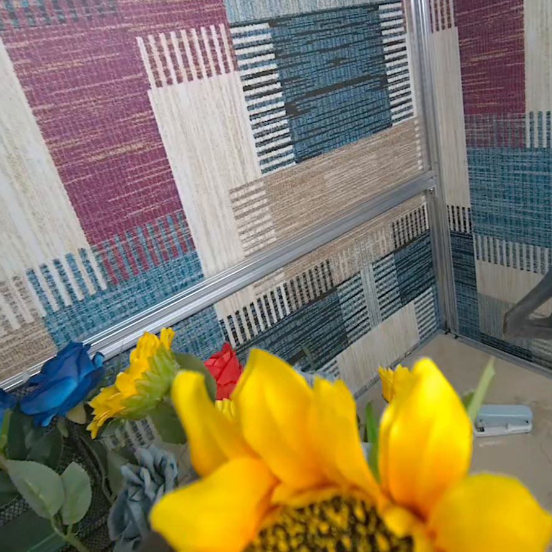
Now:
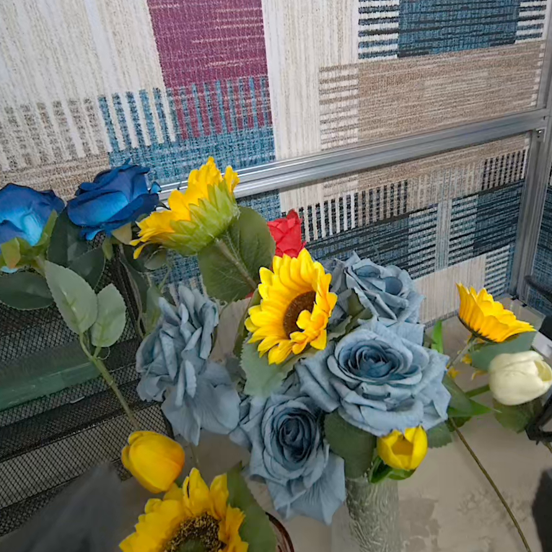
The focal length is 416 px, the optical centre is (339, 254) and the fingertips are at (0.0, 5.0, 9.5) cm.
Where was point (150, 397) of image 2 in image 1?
out of view
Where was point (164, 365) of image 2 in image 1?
[135, 528]
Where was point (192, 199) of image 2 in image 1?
[137, 375]
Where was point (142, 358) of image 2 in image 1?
[113, 526]
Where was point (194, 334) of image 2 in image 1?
[158, 491]
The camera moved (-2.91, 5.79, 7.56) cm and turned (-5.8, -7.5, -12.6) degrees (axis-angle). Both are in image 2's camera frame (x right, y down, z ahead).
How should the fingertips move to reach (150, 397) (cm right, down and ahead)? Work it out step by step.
Match in image 1: out of view, so can't triangulate
Depth ≈ 27.6 cm
Right of the camera ≈ -12.5 cm
Down from the camera ≈ 8.9 cm
Offset = (right, down, depth) - fingertips = (-12.5, 8.9, 27.6) - (0.0, 5.0, 9.5) = (-12.5, 3.9, 18.1) cm
Between the fingers? no
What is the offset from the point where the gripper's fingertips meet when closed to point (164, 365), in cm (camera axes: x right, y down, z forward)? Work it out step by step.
Match in image 1: (135, 528)
Lens distortion: small, but non-square pixels can throw off triangulation
Depth ≈ 27.5 cm
Right of the camera ≈ -11.5 cm
Down from the camera ≈ 6.9 cm
Offset = (right, down, depth) - fingertips = (-11.5, 6.9, 27.5) - (0.0, 5.0, 9.5) = (-11.5, 1.9, 18.0) cm
Between the fingers? no
